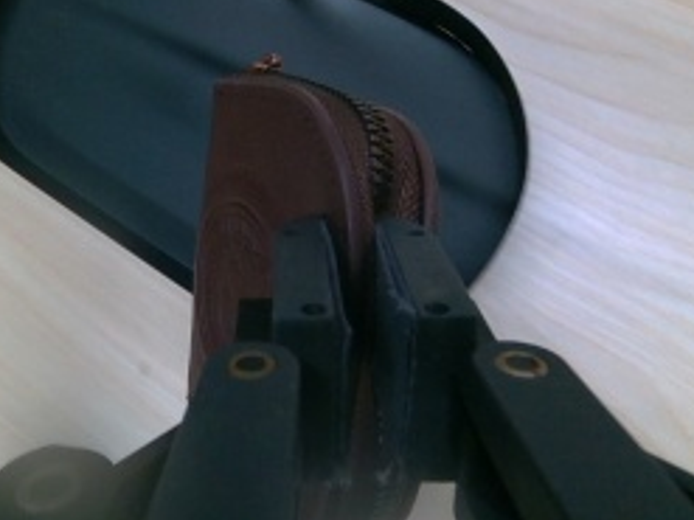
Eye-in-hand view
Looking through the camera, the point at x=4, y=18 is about 31.1 centimetres away.
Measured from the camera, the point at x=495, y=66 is 25.1 centimetres away.
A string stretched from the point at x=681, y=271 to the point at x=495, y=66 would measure 10.7 centimetres.
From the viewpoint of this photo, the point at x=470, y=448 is 7.9 centimetres away.
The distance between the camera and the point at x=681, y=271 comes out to 24.4 centimetres.
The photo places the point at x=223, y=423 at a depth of 6.2 centimetres.
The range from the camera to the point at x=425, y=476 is 8.4 centimetres.
